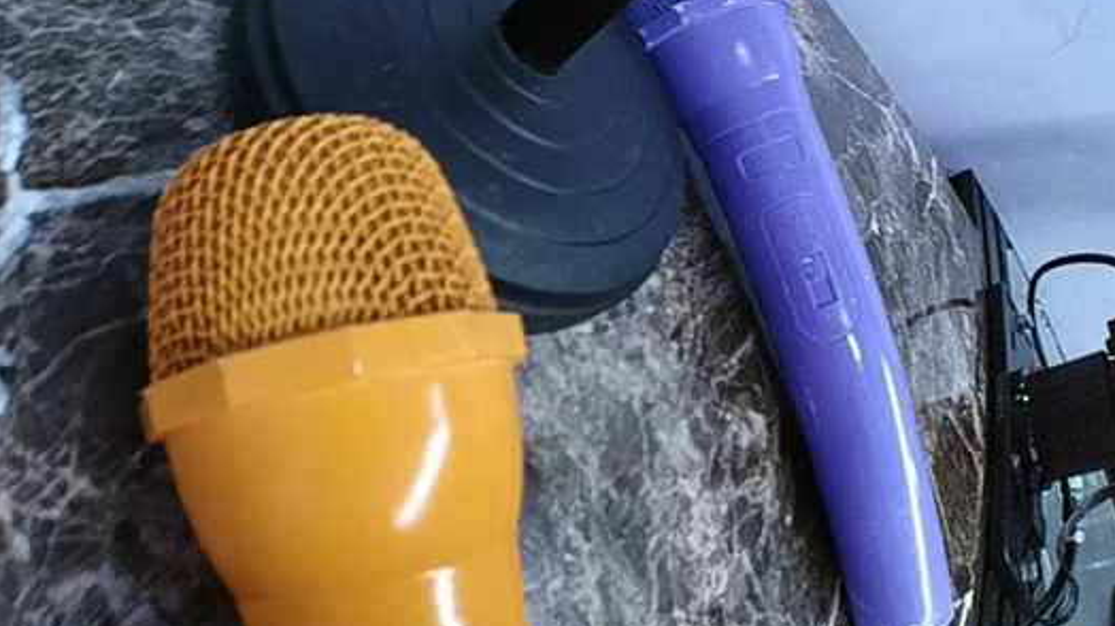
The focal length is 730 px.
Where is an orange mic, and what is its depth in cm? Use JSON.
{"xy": [341, 478], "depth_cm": 7.1}
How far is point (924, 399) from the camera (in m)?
0.259
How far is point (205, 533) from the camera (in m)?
0.076
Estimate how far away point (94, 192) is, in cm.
10.7
